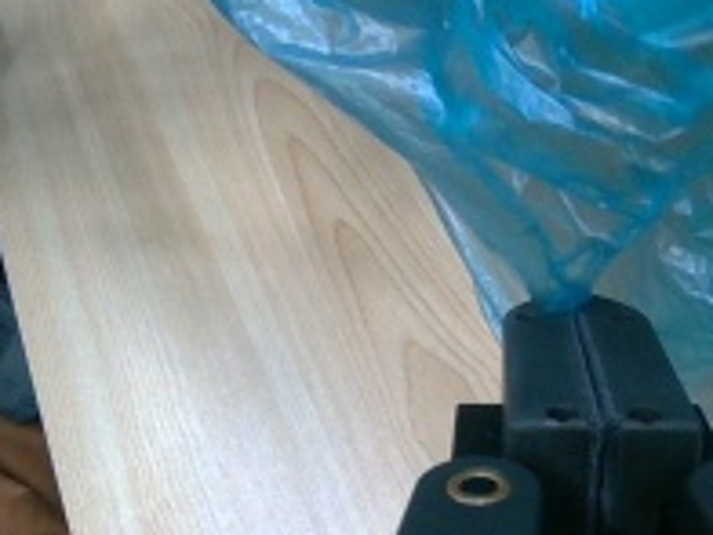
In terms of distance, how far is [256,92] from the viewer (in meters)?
0.350

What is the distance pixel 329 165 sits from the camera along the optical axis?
31.5 centimetres

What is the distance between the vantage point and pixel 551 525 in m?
0.076

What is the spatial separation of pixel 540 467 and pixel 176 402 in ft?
0.728

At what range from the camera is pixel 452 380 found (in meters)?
0.249

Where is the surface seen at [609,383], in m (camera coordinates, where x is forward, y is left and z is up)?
(0.081, -0.027, -0.012)

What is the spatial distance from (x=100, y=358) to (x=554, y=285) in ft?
0.759

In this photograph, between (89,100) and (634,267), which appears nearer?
(634,267)

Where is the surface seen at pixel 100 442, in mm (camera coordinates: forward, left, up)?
(284, 86, -60)

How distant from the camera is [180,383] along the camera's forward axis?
0.937 ft

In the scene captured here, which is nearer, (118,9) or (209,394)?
(209,394)

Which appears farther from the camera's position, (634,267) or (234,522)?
(234,522)

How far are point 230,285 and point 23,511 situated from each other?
108 mm

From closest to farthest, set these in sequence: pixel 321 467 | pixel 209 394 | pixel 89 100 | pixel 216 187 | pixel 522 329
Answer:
pixel 522 329
pixel 321 467
pixel 209 394
pixel 216 187
pixel 89 100

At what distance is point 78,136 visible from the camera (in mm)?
373

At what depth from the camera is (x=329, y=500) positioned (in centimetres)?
24.4

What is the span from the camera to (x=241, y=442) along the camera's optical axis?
0.869 ft

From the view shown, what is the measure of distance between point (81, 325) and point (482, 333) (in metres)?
0.154

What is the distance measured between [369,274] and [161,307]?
0.080 meters

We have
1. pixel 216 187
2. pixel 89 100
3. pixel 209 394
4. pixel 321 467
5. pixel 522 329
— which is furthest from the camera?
pixel 89 100

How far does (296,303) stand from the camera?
0.939ft

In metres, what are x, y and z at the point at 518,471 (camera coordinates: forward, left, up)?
(0.071, -0.015, -0.019)
